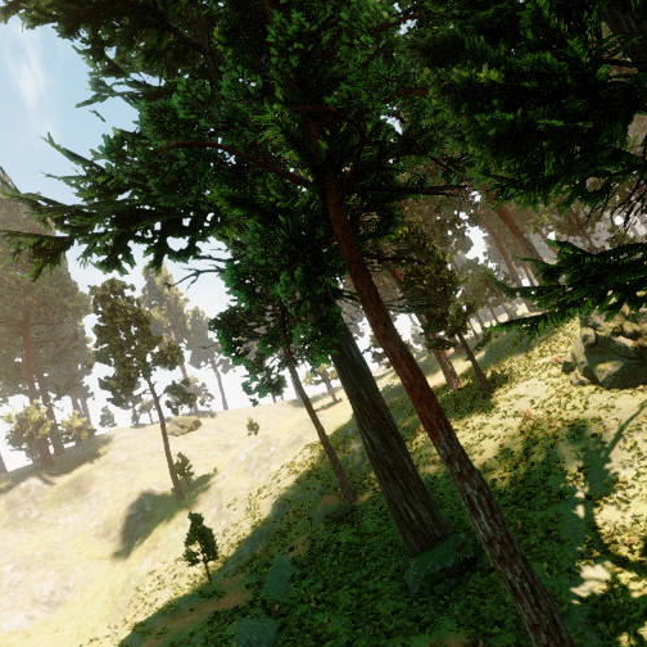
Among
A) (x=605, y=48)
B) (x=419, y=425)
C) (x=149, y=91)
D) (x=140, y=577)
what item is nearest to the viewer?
(x=605, y=48)

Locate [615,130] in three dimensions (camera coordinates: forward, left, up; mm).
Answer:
(7150, -5173, 3405)

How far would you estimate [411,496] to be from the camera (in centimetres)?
1632

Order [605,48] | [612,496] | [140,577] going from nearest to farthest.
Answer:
1. [605,48]
2. [612,496]
3. [140,577]

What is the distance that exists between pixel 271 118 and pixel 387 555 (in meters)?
18.2

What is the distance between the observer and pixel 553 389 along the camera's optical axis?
22.9 metres

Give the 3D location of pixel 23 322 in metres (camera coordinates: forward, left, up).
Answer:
(67.25, 47.27, -0.05)

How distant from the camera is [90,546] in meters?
40.6

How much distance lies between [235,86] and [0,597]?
4556cm

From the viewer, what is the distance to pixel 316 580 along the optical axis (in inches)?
728

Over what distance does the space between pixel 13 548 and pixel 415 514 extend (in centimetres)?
4455

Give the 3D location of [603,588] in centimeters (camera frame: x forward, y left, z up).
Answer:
(1155, -831, -786)

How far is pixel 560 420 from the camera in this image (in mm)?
19516

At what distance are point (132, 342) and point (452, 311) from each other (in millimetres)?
39886

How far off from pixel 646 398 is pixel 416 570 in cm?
1259

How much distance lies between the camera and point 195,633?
54.7 ft

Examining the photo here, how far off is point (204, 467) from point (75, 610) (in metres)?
19.7

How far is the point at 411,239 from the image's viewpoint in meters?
30.0

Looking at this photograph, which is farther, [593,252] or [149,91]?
[593,252]

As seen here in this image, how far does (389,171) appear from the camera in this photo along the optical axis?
1417 cm

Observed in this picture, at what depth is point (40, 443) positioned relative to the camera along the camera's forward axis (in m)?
58.8

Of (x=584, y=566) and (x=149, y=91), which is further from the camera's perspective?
(x=149, y=91)

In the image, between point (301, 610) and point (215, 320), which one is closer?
point (301, 610)
